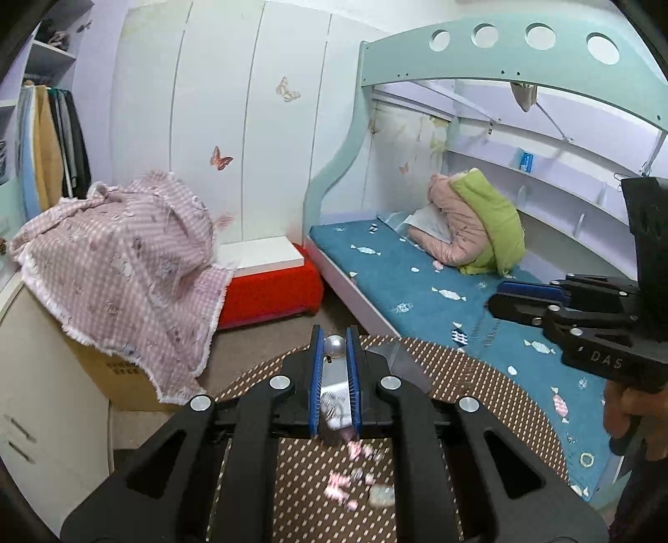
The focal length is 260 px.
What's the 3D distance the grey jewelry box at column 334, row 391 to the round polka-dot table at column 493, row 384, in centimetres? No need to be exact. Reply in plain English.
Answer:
The 3D distance between the grey jewelry box at column 334, row 391 and the round polka-dot table at column 493, row 384 comes to 28 cm.
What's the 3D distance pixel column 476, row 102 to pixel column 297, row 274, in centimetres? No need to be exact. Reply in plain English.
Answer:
The 3D distance between pixel column 476, row 102 and pixel column 297, row 274 comes to 179 cm.
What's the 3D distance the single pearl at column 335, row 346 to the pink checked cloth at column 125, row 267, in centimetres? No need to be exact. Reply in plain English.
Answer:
The 3D distance between the single pearl at column 335, row 346 and the pink checked cloth at column 125, row 267 comes to 67 cm.
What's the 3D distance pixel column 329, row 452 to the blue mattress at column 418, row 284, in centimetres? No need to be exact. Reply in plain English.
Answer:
The 3D distance between pixel column 329, row 452 and the blue mattress at column 418, row 284 comes to 97 cm.
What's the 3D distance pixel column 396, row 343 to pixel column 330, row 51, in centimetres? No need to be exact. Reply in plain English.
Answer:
The 3D distance between pixel column 396, row 343 and pixel column 330, row 51 comes to 152 cm.
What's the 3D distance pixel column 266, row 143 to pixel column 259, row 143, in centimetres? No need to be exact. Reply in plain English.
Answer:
The 3D distance between pixel column 266, row 143 and pixel column 259, row 143 comes to 4 cm.
